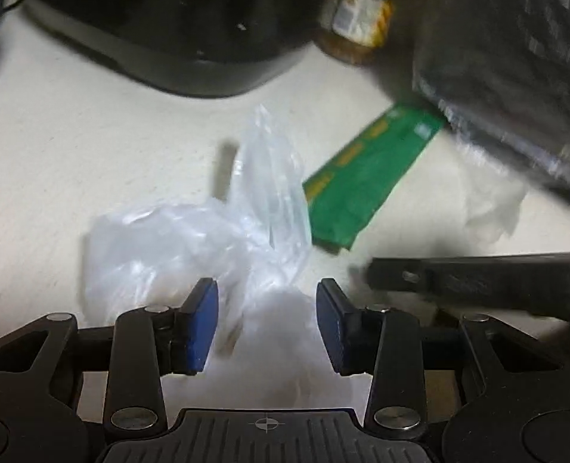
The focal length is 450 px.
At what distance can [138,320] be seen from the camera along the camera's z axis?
0.10 meters

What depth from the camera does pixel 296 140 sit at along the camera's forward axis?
363mm

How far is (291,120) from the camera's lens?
38.3 centimetres

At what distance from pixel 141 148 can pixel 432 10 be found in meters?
0.30

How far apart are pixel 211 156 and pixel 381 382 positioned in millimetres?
271

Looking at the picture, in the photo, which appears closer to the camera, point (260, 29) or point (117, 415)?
point (117, 415)

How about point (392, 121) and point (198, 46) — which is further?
point (392, 121)

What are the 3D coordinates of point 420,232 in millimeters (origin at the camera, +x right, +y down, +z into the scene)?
(103, 2, 329)

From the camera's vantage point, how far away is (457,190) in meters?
0.38

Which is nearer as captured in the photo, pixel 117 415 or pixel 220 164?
pixel 117 415

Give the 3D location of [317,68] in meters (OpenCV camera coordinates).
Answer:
(0.037, -0.180, 0.470)

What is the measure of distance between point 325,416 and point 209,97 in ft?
1.14

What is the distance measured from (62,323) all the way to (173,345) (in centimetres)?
2.6

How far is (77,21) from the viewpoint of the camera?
32.8 centimetres

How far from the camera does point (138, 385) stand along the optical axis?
7.2cm

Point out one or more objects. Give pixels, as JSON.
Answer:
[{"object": "crumpled clear bag", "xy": [197, 246]}]

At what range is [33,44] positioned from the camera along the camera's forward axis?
1.192 feet

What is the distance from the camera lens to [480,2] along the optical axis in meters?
0.34
